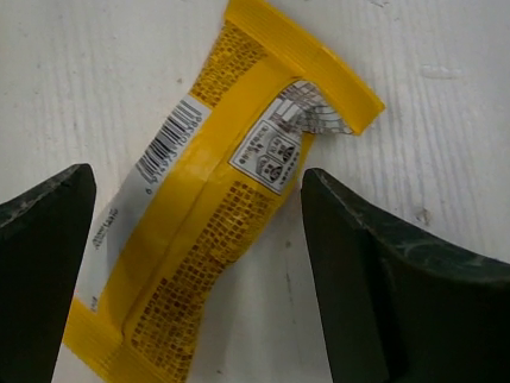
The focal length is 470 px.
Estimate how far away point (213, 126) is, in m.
0.150
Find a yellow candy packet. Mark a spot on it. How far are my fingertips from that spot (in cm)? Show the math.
Where the fingertips would meet: pixel (195, 178), depth ≈ 14.9 cm
Yellow candy packet: pixel (219, 168), depth ≈ 14.5 cm
Forward = object depth − fingertip depth = 14.5 − 14.9 = -0.4 cm
Right of the fingertips ≈ 0.8 cm
Down from the fingertips ≈ -0.3 cm
Total distance = √(forward² + right² + down²) = √((-0.4)² + 0.8² + (-0.3)²) = 0.9 cm
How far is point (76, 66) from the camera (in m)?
0.185
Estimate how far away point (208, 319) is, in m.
0.169
